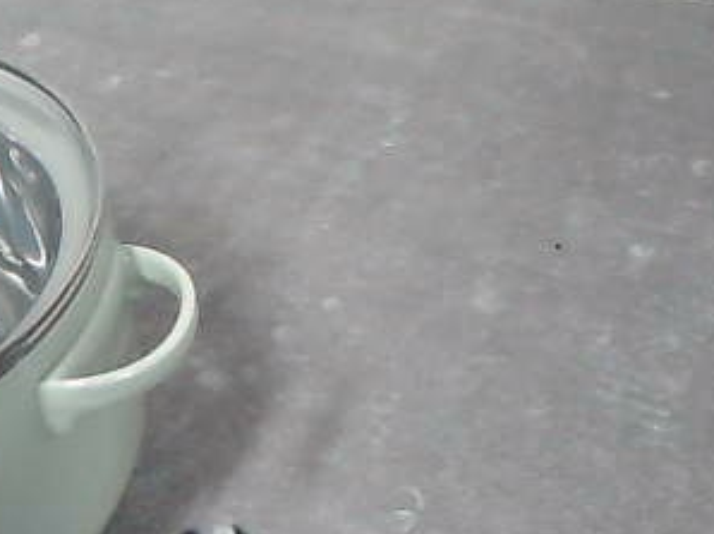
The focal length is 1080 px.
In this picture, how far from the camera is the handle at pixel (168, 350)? 33.2 cm.
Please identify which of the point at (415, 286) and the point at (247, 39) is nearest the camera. The point at (415, 286).
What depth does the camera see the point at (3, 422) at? 31.3 cm.
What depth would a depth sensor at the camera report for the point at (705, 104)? 66.7 cm.
